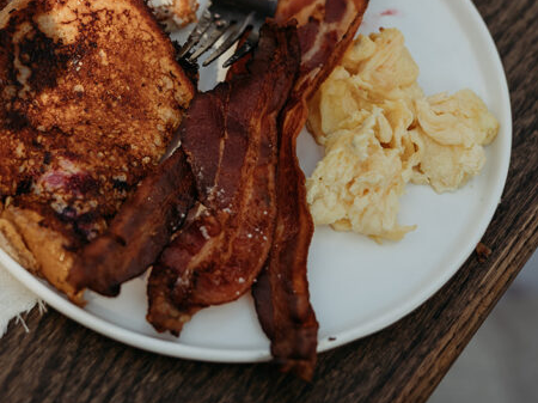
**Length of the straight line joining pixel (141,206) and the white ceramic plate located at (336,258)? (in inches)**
3.3

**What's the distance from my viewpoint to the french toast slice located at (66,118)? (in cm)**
66.2

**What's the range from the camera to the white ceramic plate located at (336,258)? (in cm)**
66.0

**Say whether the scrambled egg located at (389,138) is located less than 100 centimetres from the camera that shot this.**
yes

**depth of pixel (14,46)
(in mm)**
667

